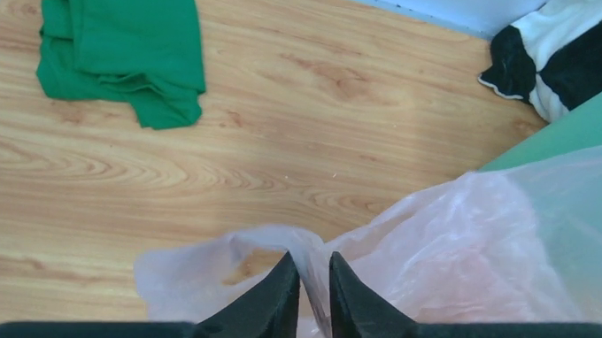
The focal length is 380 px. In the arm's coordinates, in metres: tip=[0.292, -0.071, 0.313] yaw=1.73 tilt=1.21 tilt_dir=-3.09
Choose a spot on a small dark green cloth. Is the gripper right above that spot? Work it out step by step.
Small dark green cloth: at (120, 36)
Where the gripper would land: (241, 307)
Offset right in the picture ~ -0.162 m
Offset up in the picture ~ 0.286 m
Picture right, in the arm's axes = (cos(yaw), sin(yaw)) = (cos(1.73), sin(1.73)) = (-0.159, 0.987)
Picture up, in the arm's axes = (-sin(yaw), cos(yaw)) = (-0.987, -0.159)
Move = offset right * picture right + offset up * picture up = -0.162 * (-0.159, 0.987) + 0.286 * (-0.987, -0.159) = (-0.257, -0.205) m
New position = tip + move = (0.292, -0.071) + (-0.257, -0.205) = (0.035, -0.276) m
Length of the move = sqrt((-0.257)**2 + (-0.205)**2) = 0.329 m
Lined up (within 0.02 m)? 0.329 >= 0.02, so no
